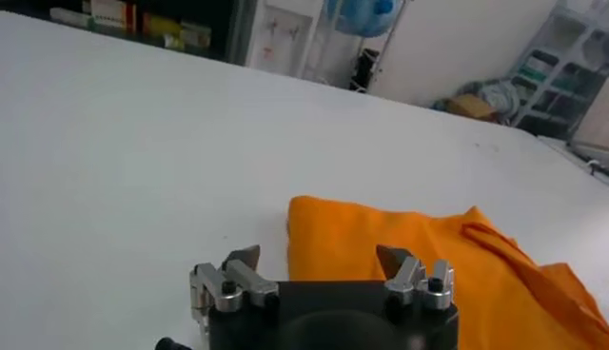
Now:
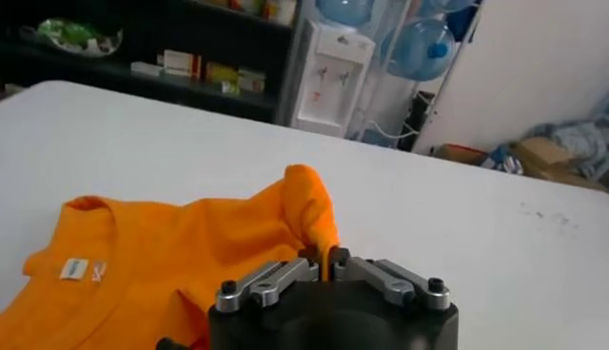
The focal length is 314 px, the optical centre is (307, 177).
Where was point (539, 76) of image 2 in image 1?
[469, 37]
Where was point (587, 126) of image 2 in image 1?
[506, 84]
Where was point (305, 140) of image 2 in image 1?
[277, 81]
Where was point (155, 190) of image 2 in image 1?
[148, 120]
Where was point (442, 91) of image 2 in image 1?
[386, 49]
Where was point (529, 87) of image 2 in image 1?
[461, 47]
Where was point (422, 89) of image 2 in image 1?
[368, 47]
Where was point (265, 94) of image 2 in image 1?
[211, 49]
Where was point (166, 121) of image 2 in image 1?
[135, 59]
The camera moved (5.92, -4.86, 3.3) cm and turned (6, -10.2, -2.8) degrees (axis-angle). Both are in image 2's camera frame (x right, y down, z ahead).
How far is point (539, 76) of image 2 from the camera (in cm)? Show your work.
In image 1: (469, 37)
Lens distortion: small
Corrected for the turn = (469, 37) rotated by (-6, 10.2, 2.8) degrees = (546, 71)
Shift in x = 546 - 539 = 7 px, too small to triangulate
Estimated depth ≈ 195.8 cm
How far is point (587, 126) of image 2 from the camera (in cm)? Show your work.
In image 1: (506, 84)
Lens distortion: small
Corrected for the turn = (506, 84) rotated by (-6, 10.2, 2.8) degrees = (593, 120)
Shift in x = 593 - 587 = 6 px, too small to triangulate
Estimated depth ≈ 203.9 cm
